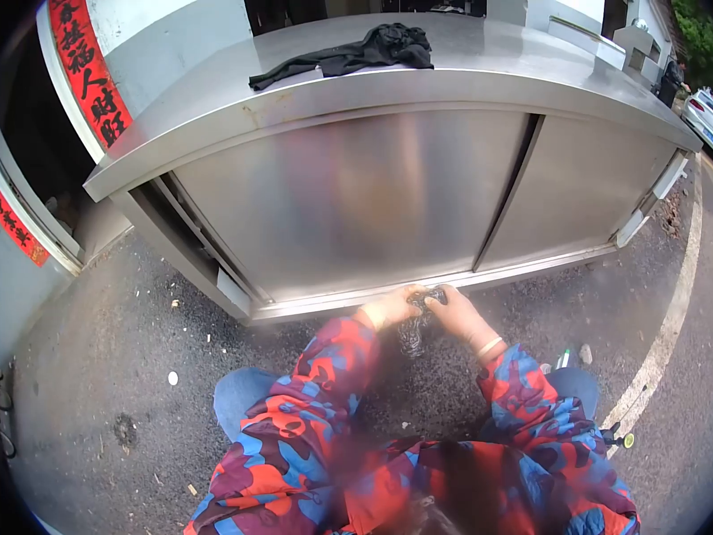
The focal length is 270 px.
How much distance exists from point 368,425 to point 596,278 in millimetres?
1140

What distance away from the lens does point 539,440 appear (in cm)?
24.4

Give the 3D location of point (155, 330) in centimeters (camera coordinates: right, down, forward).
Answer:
(-99.5, 30.8, 104.4)

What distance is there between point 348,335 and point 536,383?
0.31 meters

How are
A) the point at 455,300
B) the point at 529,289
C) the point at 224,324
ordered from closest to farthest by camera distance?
the point at 455,300
the point at 529,289
the point at 224,324

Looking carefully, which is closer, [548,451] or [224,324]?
[548,451]

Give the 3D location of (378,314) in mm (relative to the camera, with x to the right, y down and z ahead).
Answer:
(37, 80, 463)

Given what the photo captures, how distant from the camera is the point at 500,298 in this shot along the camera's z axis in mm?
907

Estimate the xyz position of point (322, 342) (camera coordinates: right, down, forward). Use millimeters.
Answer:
(-57, 124, 438)

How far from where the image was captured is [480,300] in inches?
36.03

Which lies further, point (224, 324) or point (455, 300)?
point (224, 324)

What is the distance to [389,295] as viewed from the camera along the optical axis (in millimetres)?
490

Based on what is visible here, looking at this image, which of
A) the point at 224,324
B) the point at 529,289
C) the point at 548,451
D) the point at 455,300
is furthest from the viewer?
the point at 224,324

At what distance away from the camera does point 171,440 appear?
0.75 meters

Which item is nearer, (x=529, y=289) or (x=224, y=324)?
(x=529, y=289)

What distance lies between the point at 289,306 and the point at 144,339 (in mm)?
936

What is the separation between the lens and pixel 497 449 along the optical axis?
0.20m

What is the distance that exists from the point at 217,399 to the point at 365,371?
0.851 ft

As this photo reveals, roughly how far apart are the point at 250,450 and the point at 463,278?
0.69 m

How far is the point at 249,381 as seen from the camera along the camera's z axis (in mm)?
400

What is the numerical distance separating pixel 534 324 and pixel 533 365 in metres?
0.63

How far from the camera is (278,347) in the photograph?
929 mm

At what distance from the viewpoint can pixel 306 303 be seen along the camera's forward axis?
0.79m
